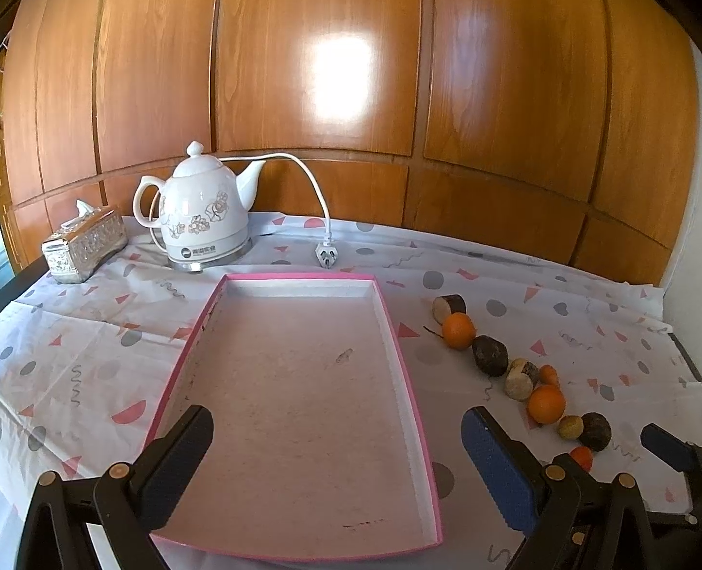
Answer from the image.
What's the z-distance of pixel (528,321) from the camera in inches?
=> It's roughly 14.5 inches from the lens.
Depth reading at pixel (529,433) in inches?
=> It's about 8.3 inches away.
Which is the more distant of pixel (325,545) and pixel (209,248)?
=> pixel (209,248)
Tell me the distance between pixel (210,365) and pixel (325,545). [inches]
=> Roughly 7.4 inches in a straight line.
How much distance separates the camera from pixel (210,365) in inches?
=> The camera is 9.8 inches from pixel (210,365).
